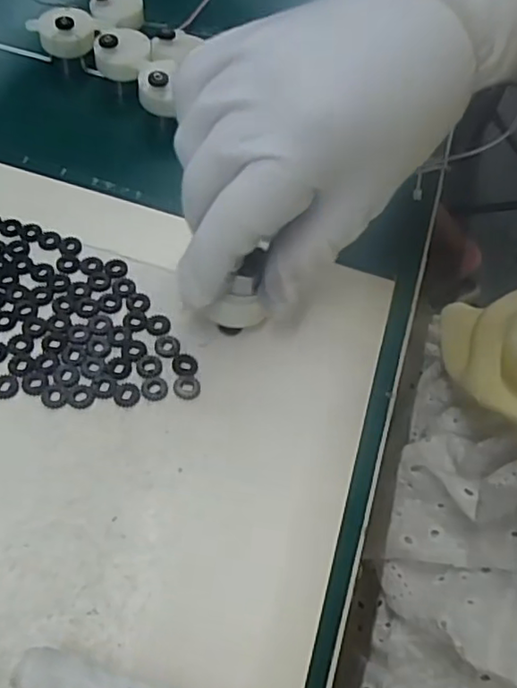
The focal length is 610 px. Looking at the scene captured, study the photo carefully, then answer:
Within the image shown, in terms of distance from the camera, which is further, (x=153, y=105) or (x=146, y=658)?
(x=153, y=105)

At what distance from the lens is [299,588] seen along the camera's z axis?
0.675 feet

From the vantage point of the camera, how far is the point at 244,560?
209mm

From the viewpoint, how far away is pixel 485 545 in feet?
1.05

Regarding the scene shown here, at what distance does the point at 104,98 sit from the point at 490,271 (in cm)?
118.1

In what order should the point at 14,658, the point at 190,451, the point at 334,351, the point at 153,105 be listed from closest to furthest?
the point at 14,658 < the point at 190,451 < the point at 334,351 < the point at 153,105

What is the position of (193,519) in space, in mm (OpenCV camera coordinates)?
(-24, 63, 215)

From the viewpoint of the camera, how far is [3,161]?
0.30 meters

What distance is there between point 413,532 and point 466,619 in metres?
0.05

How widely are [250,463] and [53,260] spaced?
0.13m

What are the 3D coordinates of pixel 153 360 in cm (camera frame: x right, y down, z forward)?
(-4.5, 0.7, 24.9)

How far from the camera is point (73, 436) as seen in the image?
0.744ft

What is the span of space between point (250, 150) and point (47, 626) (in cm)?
17.1

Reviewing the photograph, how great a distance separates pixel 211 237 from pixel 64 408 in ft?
0.29

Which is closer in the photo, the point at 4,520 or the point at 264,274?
the point at 4,520

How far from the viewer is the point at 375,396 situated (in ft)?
0.85

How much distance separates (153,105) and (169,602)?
0.809 ft

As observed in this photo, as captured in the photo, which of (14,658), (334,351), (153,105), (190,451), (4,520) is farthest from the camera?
(153,105)

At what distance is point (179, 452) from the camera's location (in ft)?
0.75

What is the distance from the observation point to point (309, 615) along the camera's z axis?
0.20 meters

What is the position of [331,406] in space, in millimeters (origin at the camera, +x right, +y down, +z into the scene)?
(28, 26, 252)

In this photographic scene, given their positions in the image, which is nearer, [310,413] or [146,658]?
[146,658]

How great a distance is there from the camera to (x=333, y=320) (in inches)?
10.97
